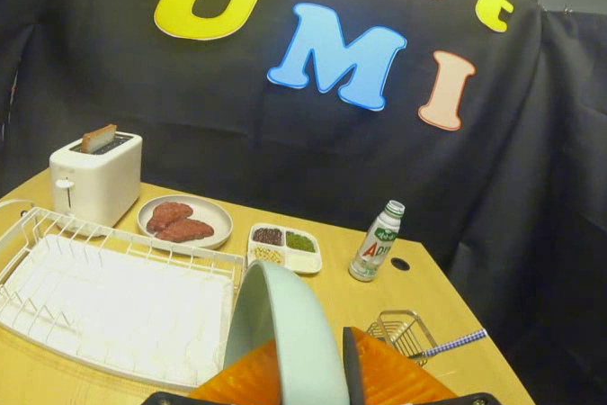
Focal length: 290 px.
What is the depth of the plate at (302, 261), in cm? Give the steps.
Physical span ≈ 15.5 cm
Opposite edges: (248, 241), (320, 255)
Apparent span = √((320 − 248)² + (255 − 241)²) = 73 px
Distance = focal length × physical span / apparent span = 290 × 15.5 / 73 = 61.6 cm
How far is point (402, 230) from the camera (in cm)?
102.3
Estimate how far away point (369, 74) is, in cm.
77.4
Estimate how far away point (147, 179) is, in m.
0.725
